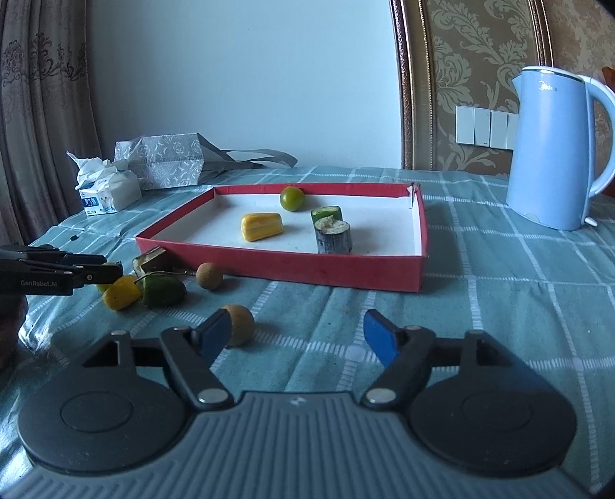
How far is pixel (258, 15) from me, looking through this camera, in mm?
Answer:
622
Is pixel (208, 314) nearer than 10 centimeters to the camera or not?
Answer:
no
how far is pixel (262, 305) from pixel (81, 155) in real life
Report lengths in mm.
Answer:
1240
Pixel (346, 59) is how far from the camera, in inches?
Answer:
24
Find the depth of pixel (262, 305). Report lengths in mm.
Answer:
235
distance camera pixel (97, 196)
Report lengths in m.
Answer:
0.51
